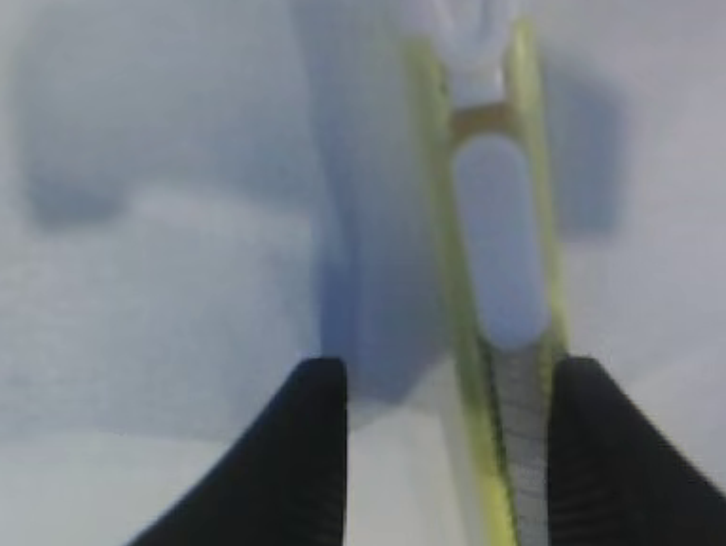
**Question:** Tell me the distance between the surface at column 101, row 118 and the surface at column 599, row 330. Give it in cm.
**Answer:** The distance is about 7.1cm.

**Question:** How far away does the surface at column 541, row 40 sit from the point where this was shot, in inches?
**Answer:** The depth is 4.3in.

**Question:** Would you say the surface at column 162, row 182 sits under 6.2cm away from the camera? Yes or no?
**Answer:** No

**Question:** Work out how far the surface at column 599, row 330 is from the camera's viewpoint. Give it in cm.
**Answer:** Estimated at 12.8cm.

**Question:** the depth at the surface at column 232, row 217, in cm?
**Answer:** That's 11.8cm.

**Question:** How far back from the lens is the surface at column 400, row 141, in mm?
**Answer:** Roughly 115mm.

